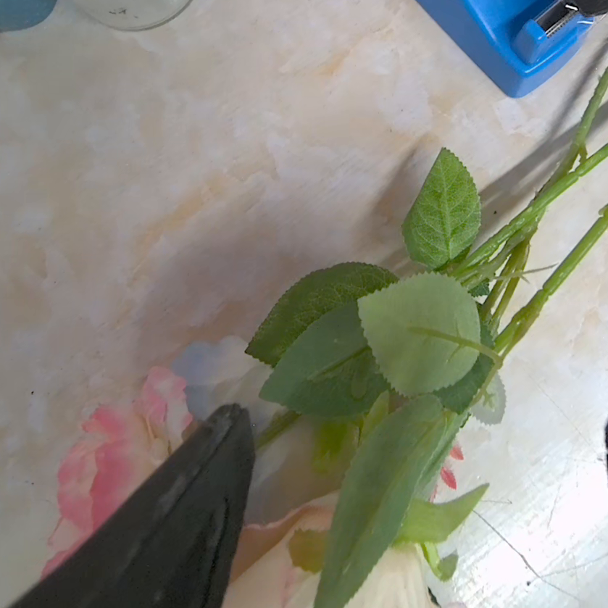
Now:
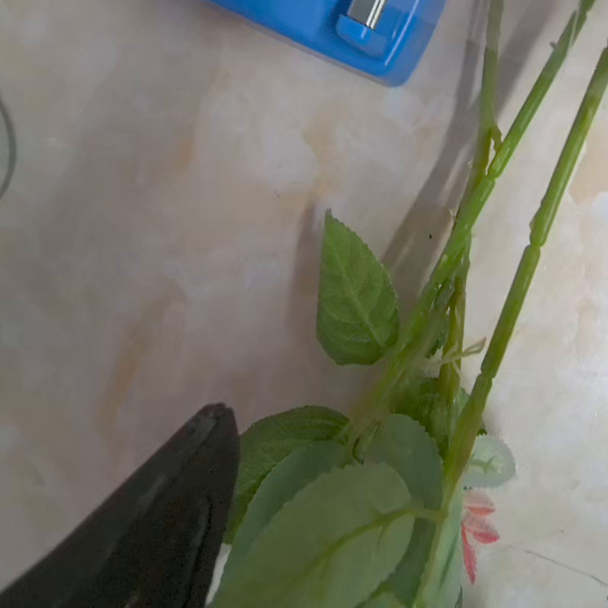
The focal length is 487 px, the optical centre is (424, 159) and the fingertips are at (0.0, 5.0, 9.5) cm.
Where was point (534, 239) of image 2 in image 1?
[587, 237]
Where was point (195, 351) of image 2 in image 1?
[260, 218]
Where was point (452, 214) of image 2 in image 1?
[529, 195]
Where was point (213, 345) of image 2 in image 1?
[278, 220]
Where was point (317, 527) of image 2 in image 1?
[430, 307]
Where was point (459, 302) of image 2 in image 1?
[523, 250]
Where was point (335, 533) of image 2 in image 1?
[436, 322]
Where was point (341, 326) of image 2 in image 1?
[426, 230]
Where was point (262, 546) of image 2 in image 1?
[375, 302]
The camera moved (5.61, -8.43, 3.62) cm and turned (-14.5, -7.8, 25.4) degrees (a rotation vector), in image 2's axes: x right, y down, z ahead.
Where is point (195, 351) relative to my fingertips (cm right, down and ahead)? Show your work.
Match in image 1: (260, 218)
Lens distortion: small
Corrected for the turn = (260, 218) rotated by (14.5, 7.8, -25.4) degrees = (344, 146)
Shift in y = 146 - 351 = -205 px
Pixels from centre = 146 - 159 = -13 px
Depth = (focal length * move down - pixels from centre * move ahead) / shift = (487 * (-8.43) - (-13) * 3.62) / (-205) = (-4105.41 - (-47.06)) / (-205) = -4058.35 / (-205) = 19.8 cm
Right of the camera ~ -9.3 cm
Down from the camera ~ 7.3 cm
From the fingertips = (right, down, depth) - fingertips = (-9.3, 7.3, 19.8) - (0.0, 5.0, 9.5) = (-9.3, 2.3, 10.3) cm
Is that point where the fingertips would close? no
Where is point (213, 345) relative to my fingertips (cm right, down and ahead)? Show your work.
Match in image 1: (278, 220)
Lens distortion: small
Corrected for the turn = (278, 220) rotated by (14.5, 7.8, -25.4) degrees = (359, 140)
Shift in y = 140 - 345 = -205 px
Pixels from centre = 140 - 159 = -19 px
Depth = (focal length * move down - pixels from centre * move ahead) / shift = (487 * (-8.43) - (-19) * 3.62) / (-205) = (-4105.41 - (-68.78)) / (-205) = -4036.63 / (-205) = 19.7 cm
Right of the camera ~ -8.6 cm
Down from the camera ~ 7.1 cm
From the fingertips = (right, down, depth) - fingertips = (-8.6, 7.1, 19.7) - (0.0, 5.0, 9.5) = (-8.6, 2.1, 10.2) cm
Is that point where the fingertips would close? no
